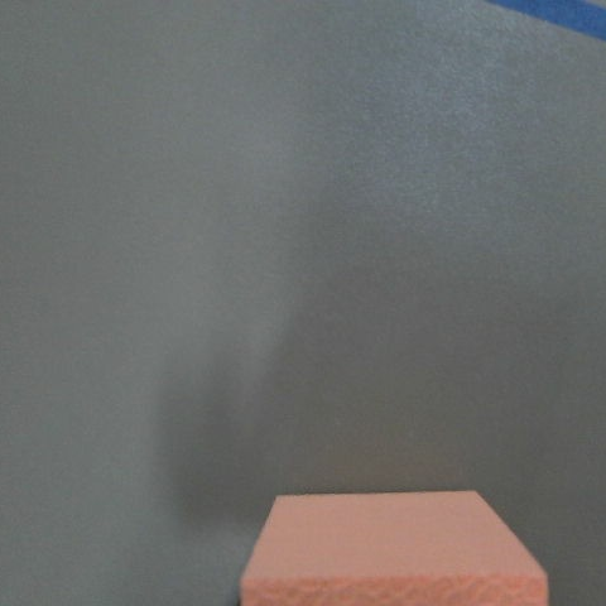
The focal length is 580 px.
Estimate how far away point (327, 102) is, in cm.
18.5
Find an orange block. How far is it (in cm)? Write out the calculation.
Pixel: (392, 548)
Endpoints: (254, 548), (524, 548)
Size in pixels = 524 − 254 = 270 px
True size ≈ 6.1 cm
Depth = focal length × true size ÷ size in pixels = 580 × 6.1 ÷ 270 = 13.1 cm
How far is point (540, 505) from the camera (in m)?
0.178
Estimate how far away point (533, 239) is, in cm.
18.3
